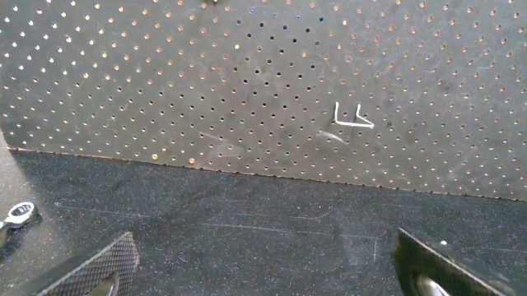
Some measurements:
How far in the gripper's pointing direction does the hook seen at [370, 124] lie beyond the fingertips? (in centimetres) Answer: In the pointing direction, the distance still to close between the jaws and the hook seen at [370, 124] is 23.1 centimetres.
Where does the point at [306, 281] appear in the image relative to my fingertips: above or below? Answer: In the image, the point at [306, 281] is below the fingertips.
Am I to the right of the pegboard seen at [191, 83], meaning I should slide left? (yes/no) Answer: yes
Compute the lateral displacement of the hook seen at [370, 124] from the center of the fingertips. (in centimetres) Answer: The lateral offset of the hook seen at [370, 124] from the gripper fingertips is 11.8 centimetres right.
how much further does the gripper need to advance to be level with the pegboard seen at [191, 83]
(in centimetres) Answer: The approach depth from the fingertips to the pegboard seen at [191, 83] is about 24.9 centimetres.
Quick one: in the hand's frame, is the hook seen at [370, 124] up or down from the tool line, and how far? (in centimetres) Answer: For the arm to point straight at the hook seen at [370, 124], its up/down shift in the gripper's own frame is 4.0 centimetres down.
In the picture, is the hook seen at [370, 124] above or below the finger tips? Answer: In the picture, the hook seen at [370, 124] is above the finger tips.
